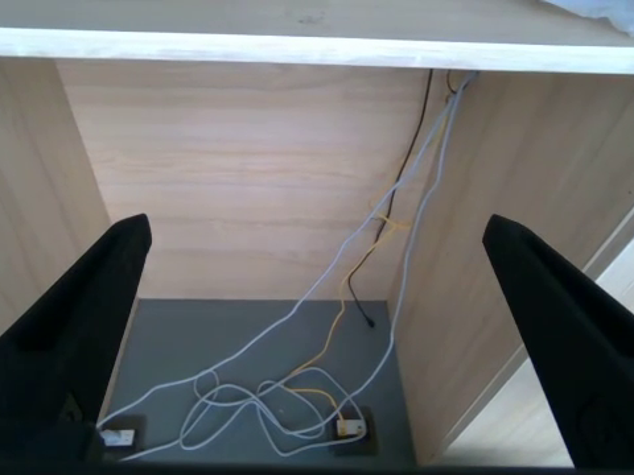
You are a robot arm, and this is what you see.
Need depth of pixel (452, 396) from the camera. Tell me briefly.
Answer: Measured from the camera, pixel (452, 396) is 0.907 m away.
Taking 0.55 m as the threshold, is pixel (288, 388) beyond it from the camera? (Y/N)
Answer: Y
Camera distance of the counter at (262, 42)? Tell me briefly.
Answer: The counter at (262, 42) sits 0.245 m from the camera.
